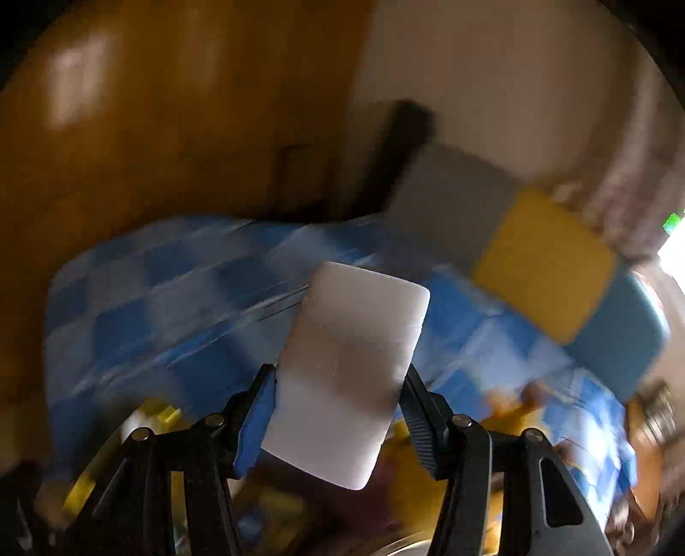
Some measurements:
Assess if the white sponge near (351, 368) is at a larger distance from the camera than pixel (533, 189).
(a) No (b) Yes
a
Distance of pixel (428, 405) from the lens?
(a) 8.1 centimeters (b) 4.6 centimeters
a
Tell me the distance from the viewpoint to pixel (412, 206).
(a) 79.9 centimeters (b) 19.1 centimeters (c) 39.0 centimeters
a
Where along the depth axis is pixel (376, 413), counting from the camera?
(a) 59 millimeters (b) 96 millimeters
b
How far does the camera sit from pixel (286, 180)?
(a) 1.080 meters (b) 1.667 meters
a
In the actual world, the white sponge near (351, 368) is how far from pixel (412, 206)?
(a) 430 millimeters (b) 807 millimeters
b
